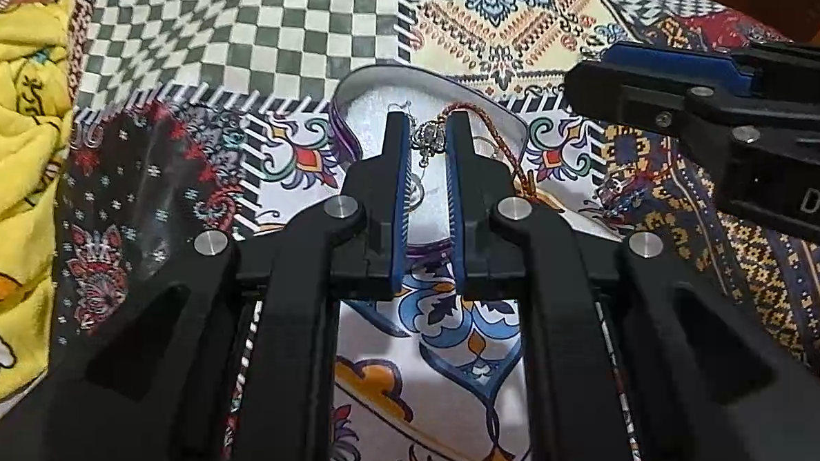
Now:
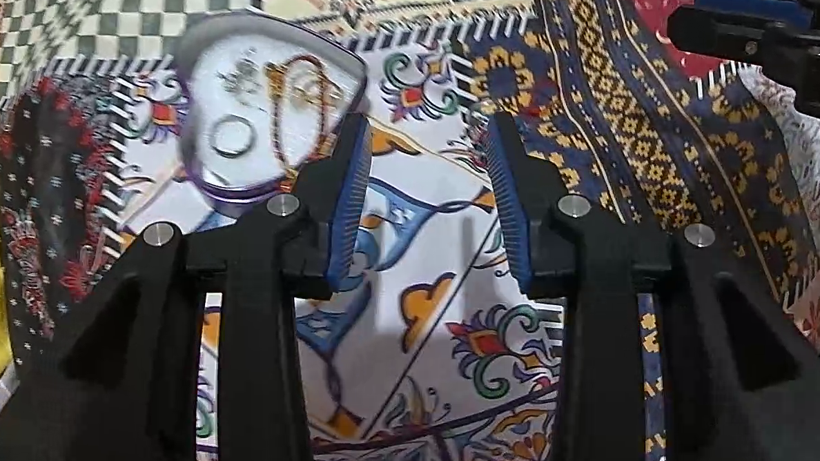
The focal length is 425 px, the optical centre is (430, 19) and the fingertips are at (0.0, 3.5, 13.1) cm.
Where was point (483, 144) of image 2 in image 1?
[612, 204]
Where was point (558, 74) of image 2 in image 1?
[668, 143]
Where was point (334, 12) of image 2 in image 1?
[485, 72]
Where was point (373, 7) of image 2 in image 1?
[522, 71]
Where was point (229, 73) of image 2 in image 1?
[381, 124]
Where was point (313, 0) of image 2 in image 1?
[463, 58]
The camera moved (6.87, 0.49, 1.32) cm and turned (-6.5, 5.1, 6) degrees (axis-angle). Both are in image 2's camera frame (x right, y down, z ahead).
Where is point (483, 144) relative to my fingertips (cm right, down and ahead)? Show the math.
Same point in image 1: (612, 204)
Lens distortion: too large to triangulate
Depth by eye: about 22.3 cm
Right of the camera: about 2.8 cm
Down from the camera: about 6.8 cm
Offset = (right, down, depth) - fingertips = (2.8, 6.8, 22.3) - (0.0, 3.5, 13.1) = (2.8, 3.3, 9.2) cm
Would closing now pinch that exact spot? no
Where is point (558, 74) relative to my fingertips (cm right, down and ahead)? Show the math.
Same point in image 1: (668, 143)
Lens distortion: too large to triangulate
Depth by eye: about 26.7 cm
Right of the camera: about 8.4 cm
Down from the camera: about 3.6 cm
Offset = (right, down, depth) - fingertips = (8.4, 3.6, 26.7) - (0.0, 3.5, 13.1) = (8.4, 0.1, 13.6) cm
Would closing now pinch that exact spot? no
